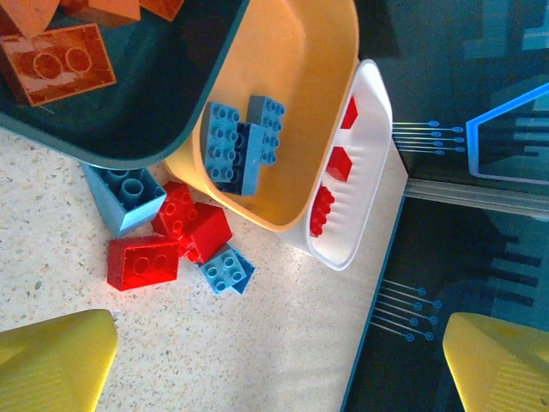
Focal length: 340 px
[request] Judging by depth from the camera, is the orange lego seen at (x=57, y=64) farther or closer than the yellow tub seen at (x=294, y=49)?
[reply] Closer.
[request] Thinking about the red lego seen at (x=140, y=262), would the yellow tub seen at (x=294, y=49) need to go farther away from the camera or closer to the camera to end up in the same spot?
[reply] Closer.
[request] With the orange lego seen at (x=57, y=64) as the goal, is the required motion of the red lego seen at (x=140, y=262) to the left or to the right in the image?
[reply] Left.
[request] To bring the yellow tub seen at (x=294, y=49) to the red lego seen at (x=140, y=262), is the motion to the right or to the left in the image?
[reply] Left.
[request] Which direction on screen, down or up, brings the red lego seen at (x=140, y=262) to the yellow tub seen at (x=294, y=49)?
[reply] Up.
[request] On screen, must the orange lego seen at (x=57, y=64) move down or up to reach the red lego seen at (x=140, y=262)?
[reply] Down.
